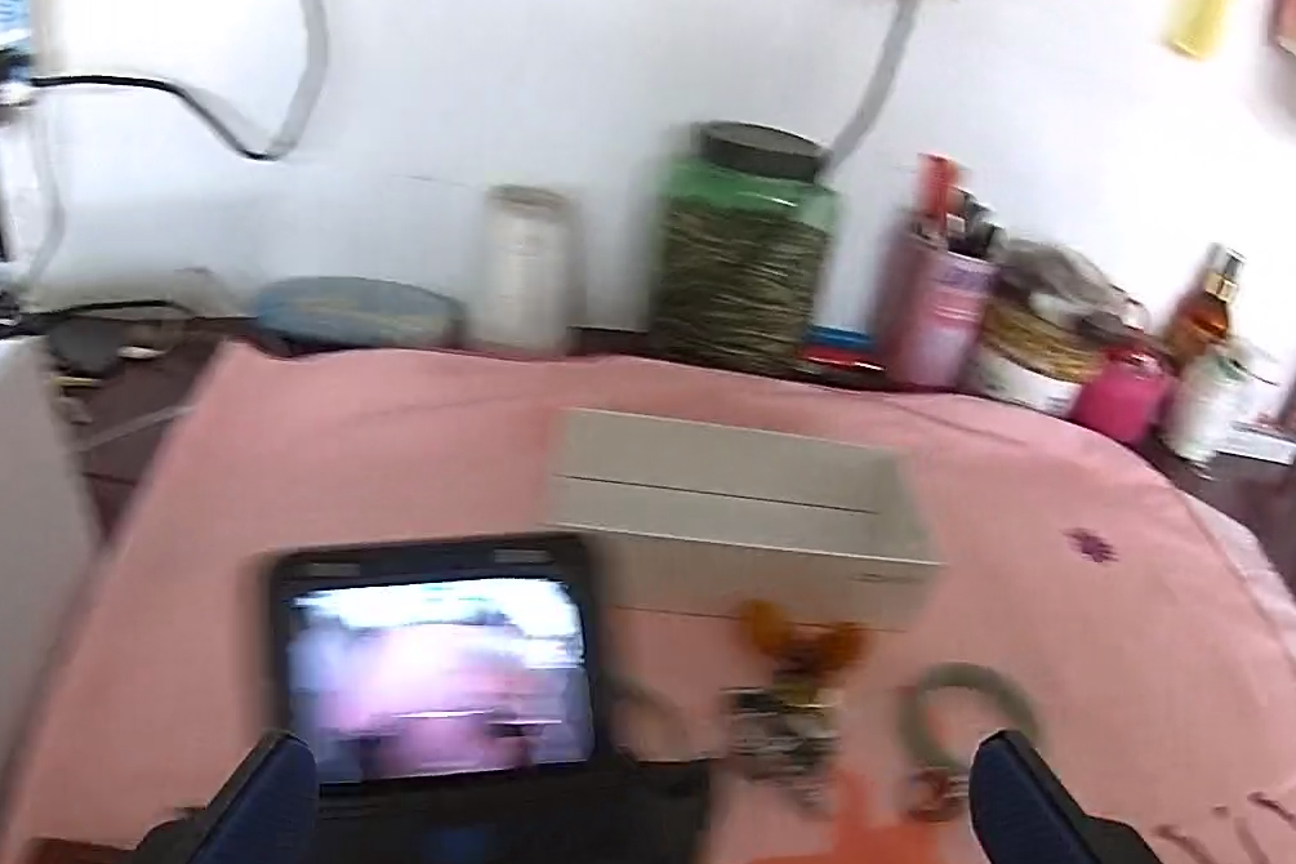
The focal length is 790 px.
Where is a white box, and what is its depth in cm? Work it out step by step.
Position in the image: (702, 504)
Opposite edges: (550, 501), (930, 546)
Size in the image = sqrt((930 - 550)**2 + (546 - 501)**2) = 383 px
True size ~ 19.9 cm
Distance = focal length * true size / size in the image = 790 * 19.9 / 383 = 41.0 cm
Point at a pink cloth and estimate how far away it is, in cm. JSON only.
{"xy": [1197, 713], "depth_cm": 35.2}
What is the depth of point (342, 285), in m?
0.543
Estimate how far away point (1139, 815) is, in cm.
30.0
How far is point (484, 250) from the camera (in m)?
0.490
